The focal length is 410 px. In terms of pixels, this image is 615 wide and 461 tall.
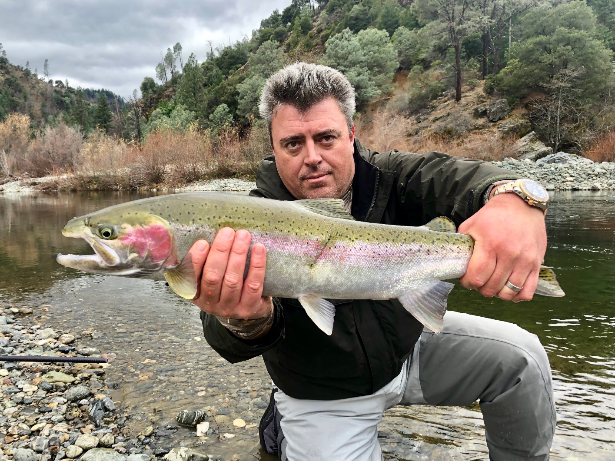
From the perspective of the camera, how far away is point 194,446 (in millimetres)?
2858

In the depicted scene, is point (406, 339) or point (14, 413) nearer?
point (406, 339)

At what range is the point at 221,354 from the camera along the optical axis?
2.56 metres

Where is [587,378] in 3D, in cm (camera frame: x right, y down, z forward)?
(259, 137, 376)

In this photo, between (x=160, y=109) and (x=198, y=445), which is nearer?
(x=198, y=445)

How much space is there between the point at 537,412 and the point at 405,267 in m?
1.24

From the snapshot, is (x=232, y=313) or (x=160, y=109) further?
(x=160, y=109)

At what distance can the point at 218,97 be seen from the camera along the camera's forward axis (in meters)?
50.8

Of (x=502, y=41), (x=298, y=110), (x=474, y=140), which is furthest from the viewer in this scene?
(x=502, y=41)

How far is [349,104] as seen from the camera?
321cm

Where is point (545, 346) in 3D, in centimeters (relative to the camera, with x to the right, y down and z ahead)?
(258, 126, 443)

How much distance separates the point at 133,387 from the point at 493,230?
331 cm

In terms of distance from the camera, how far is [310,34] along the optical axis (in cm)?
7226

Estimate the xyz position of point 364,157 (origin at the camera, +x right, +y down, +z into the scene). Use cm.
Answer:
(43, -55, 308)

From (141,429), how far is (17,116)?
5803cm

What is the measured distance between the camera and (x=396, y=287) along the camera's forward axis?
2324mm

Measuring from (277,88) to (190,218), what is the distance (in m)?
1.43

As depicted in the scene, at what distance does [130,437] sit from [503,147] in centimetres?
3431

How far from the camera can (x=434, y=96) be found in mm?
43610

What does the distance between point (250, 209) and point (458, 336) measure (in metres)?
1.73

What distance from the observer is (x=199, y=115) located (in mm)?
51936

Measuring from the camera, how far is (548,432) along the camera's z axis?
2544mm

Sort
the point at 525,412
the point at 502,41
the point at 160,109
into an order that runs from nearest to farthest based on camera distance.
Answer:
the point at 525,412
the point at 502,41
the point at 160,109
